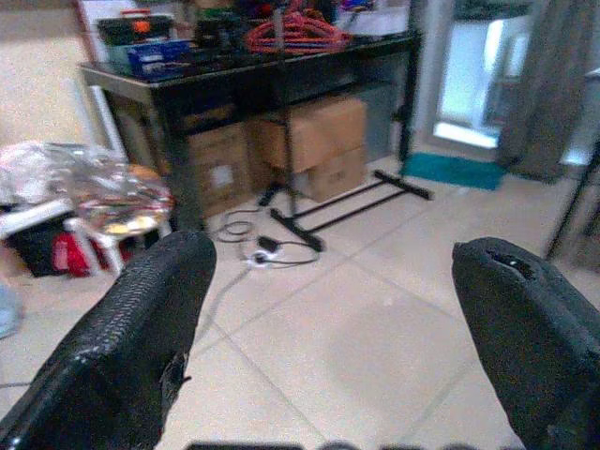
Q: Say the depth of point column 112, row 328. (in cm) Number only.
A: 6.2
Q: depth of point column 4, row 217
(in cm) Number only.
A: 128.7
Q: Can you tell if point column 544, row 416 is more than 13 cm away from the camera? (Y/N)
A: N
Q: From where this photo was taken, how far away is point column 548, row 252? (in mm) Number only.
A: 1029
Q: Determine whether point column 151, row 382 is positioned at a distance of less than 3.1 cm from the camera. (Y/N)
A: N
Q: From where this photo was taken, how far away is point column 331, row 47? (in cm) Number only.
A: 122.0
